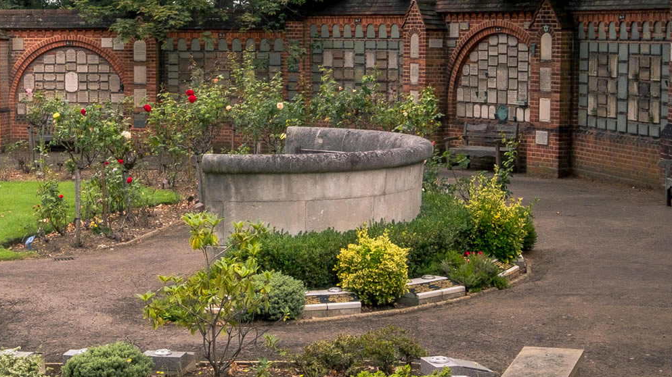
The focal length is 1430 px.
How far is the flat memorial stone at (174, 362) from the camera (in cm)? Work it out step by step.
Opposite edges: (144, 353), (197, 360)
Physical size ≈ 35.0 cm
Size in pixels = √((197 - 144)² + (360 - 353)²) = 53 px
Distance = focal length · physical size / size in pixels = 1430 · 35.0 / 53 = 944.3 cm
